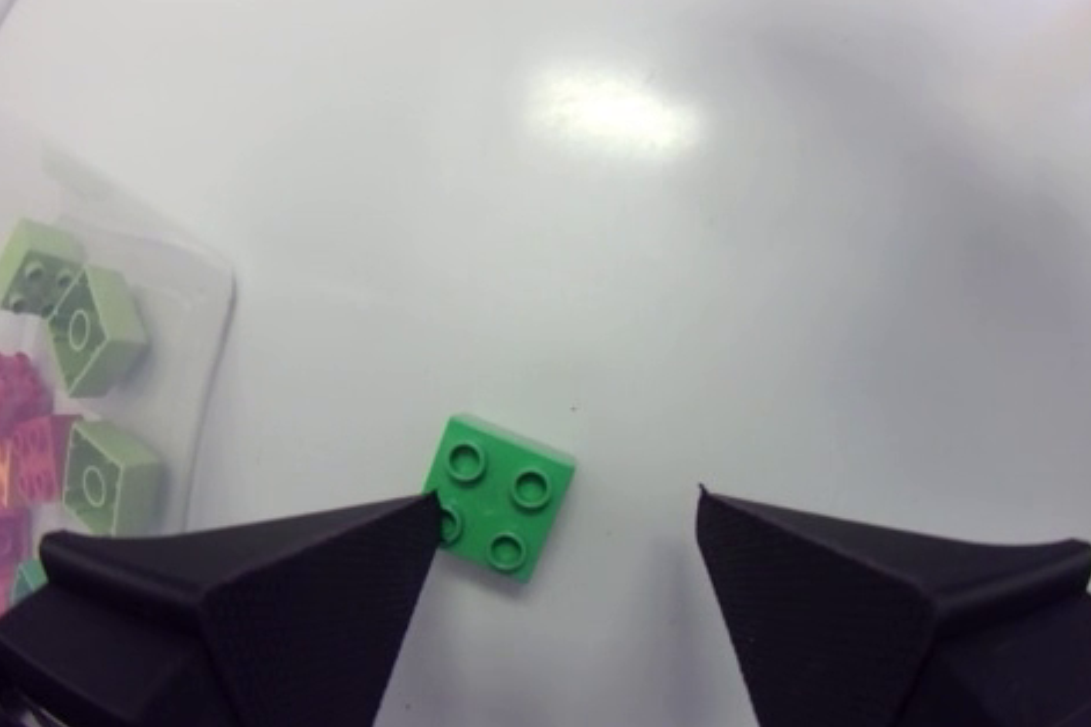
(1) how wide would u say the green duplo brick is
[centimeters] Leave out the unit.
Solution: 3.1
(2) I'd like the distance from the camera to the green duplo brick. [centimeters] Leave out the unit.
Solution: 12.0
